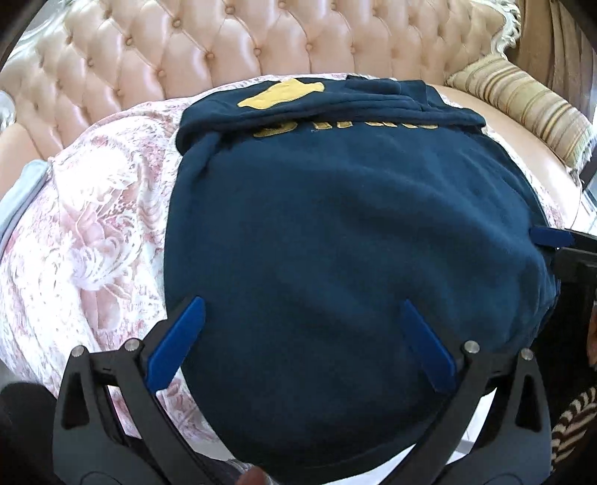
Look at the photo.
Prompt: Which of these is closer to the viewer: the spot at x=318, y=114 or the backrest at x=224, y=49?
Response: the spot at x=318, y=114

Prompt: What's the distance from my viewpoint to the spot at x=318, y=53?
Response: approximately 47 cm

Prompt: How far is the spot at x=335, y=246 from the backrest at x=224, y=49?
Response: approximately 58 cm

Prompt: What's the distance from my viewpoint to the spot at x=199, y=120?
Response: approximately 17 cm

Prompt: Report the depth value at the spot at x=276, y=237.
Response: approximately 13 cm

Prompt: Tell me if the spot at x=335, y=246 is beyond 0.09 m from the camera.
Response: yes

